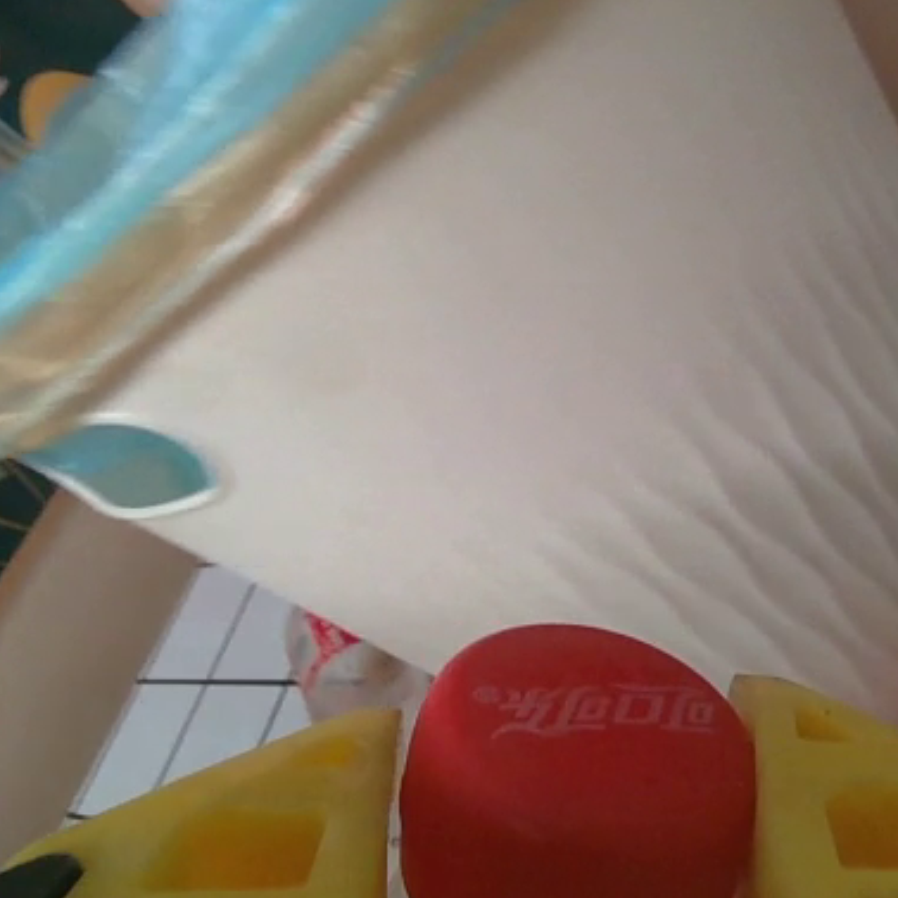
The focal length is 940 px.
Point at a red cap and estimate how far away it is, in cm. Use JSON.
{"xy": [578, 782], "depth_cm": 7.4}
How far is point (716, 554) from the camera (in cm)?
22.3
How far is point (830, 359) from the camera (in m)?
0.215
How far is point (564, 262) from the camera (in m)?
0.169
